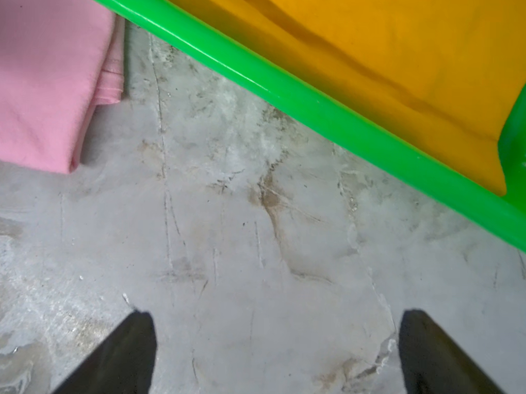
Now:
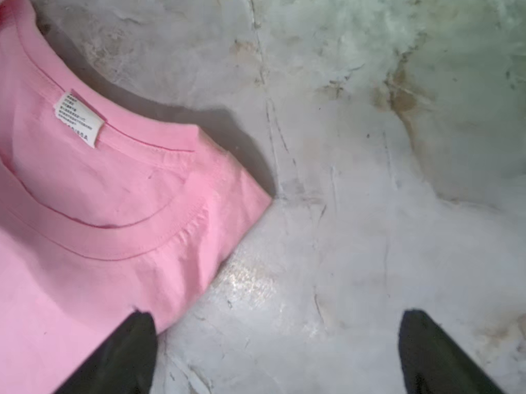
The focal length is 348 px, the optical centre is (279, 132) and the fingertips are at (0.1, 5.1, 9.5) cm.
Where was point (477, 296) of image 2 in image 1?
[315, 349]
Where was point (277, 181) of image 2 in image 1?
[168, 260]
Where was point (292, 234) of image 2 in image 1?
[177, 306]
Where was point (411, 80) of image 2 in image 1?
[276, 184]
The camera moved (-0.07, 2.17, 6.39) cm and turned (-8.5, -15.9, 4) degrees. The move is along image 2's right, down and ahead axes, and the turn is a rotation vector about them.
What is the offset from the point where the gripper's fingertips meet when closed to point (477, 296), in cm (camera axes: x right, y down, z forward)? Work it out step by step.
Same point in image 1: (315, 349)
Lens distortion: small
Without the rotation = (315, 349) rotated by (8.5, 15.9, -4) degrees = (425, 289)
Shift in x = 425 - 477 = -52 px
Pixels from centre = 425 - 279 = 146 px
Depth = (focal length * move right - pixels from centre * move ahead) / shift = (348 * (-0.07) - 146 * 6.39) / (-52) = (-24.36 - 932.94) / (-52) = -957.3 / (-52) = 18.4 cm
Right of the camera ~ 10.5 cm
Down from the camera ~ 8.2 cm
Offset = (right, down, depth) - fingertips = (10.5, 8.2, 18.4) - (0.1, 5.1, 9.5) = (10.4, 3.1, 8.9) cm
Would closing now pinch that exact spot? no
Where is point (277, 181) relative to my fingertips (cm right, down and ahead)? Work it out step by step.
Same point in image 1: (168, 260)
Lens distortion: small, but non-square pixels can throw off triangulation
Estimated depth ~ 20.4 cm
Right of the camera ~ -0.1 cm
Down from the camera ~ 2.7 cm
Offset = (right, down, depth) - fingertips = (-0.1, 2.7, 20.4) - (0.1, 5.1, 9.5) = (-0.2, -2.4, 10.9) cm
Would closing now pinch that exact spot? no
